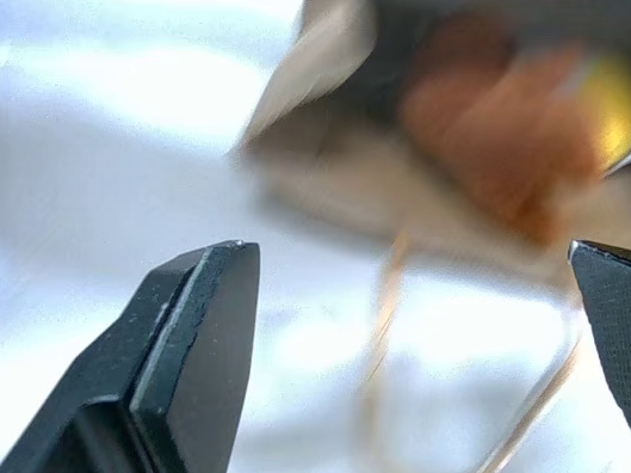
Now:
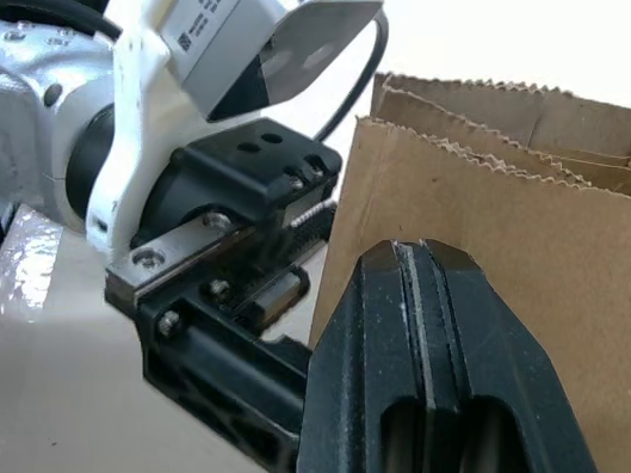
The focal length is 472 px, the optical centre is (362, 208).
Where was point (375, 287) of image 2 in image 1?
on the gripper
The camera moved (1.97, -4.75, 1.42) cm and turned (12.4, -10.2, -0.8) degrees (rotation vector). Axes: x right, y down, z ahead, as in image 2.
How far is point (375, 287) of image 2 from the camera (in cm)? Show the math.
In image 1: it moves with the camera, so can't triangulate
Estimated depth ≈ 7.1 cm
